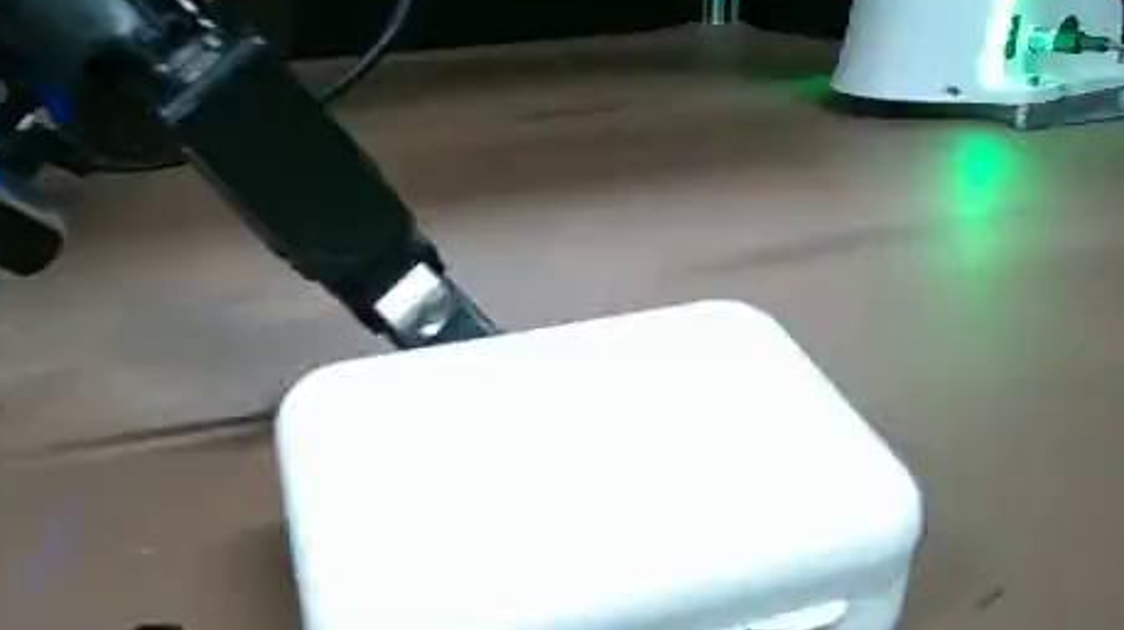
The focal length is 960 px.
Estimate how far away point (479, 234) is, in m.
0.447
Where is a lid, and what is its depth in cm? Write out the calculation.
Pixel: (519, 508)
Endpoints: (292, 551), (881, 446)
Size in the image = √((881 - 292)² + (551 - 446)²) = 598 px
True size ≈ 10.7 cm
Depth = focal length · true size / size in the image = 960 · 10.7 / 598 = 17.2 cm
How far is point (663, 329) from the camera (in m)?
0.202
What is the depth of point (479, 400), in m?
0.183
